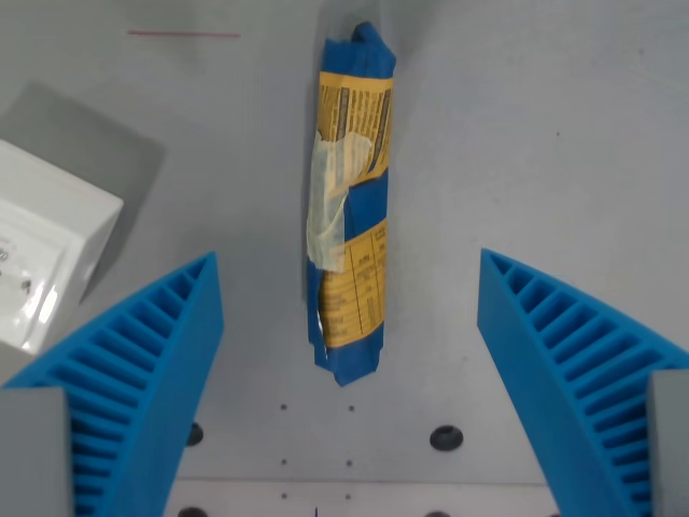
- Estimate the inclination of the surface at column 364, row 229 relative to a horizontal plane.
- around 47°
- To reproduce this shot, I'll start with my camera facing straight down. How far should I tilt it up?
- around 24°
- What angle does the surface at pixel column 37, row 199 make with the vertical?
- around 1°
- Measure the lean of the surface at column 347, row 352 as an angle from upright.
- around 66°
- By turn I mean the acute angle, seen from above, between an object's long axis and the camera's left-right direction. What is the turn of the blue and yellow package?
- around 89°
